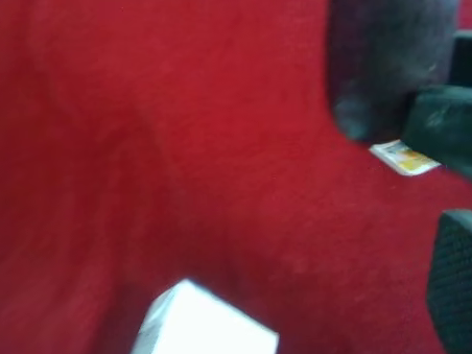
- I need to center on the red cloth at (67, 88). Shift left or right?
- left
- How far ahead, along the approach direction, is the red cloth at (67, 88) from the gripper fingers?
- 0.310 meters
